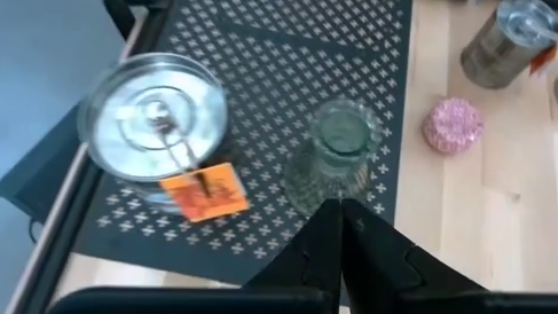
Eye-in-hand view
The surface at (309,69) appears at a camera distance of 319 millimetres.
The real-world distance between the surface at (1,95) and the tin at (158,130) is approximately 1497 millimetres.
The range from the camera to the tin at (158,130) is 201 millimetres.
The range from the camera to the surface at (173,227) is 268 millimetres.
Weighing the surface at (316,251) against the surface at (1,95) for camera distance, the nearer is the surface at (316,251).
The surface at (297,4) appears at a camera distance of 344 millimetres.
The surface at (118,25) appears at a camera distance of 522 millimetres.
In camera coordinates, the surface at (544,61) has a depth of 411 millimetres.
